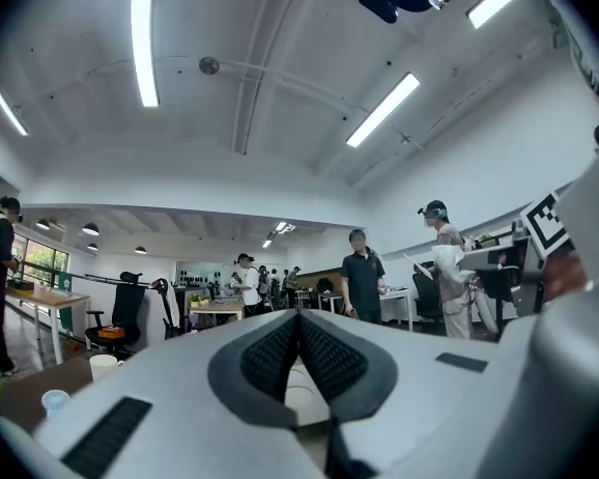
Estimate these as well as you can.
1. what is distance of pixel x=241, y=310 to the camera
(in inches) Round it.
Approximately 84 in
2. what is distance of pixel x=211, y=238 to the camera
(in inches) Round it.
Approximately 209 in
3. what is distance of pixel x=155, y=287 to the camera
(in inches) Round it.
Approximately 50 in
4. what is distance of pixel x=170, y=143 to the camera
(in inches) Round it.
Approximately 81 in
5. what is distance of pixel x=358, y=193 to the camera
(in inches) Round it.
Approximately 142 in
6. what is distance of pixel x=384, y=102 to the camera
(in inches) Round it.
Approximately 51 in
